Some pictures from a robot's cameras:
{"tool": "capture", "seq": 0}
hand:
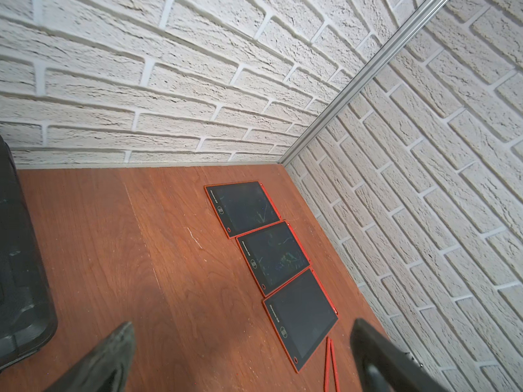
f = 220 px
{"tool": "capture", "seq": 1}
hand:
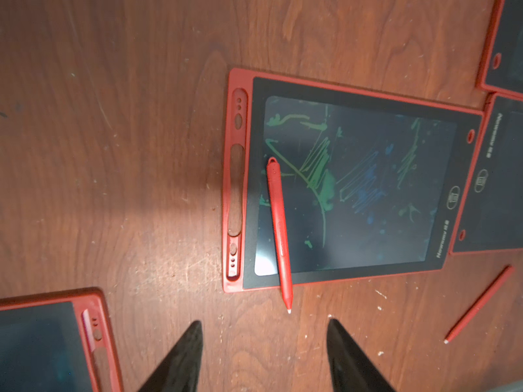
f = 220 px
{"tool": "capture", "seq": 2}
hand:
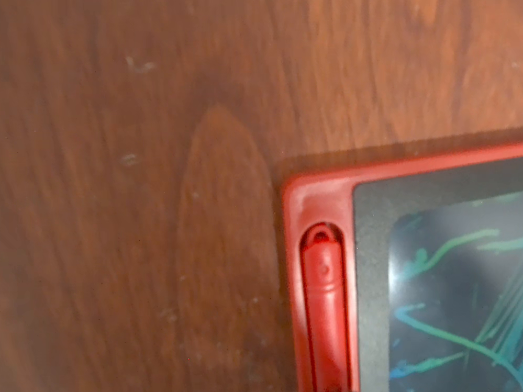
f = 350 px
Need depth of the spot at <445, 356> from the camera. 9.1 cm
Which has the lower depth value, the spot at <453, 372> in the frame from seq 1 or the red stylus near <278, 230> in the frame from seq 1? the red stylus near <278, 230> in the frame from seq 1
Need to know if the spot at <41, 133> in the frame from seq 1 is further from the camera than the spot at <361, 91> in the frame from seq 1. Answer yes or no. no
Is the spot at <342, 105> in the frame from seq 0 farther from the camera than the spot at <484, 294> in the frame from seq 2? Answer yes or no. yes
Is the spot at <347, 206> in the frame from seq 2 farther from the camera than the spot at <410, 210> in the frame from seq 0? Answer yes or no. no
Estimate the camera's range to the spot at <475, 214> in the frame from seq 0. 56.7 cm
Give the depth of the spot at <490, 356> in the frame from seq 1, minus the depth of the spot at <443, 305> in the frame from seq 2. 19.0 cm
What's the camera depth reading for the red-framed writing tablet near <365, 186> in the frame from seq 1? 17.4 cm
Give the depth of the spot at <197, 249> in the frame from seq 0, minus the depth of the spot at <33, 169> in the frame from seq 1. 31.2 cm
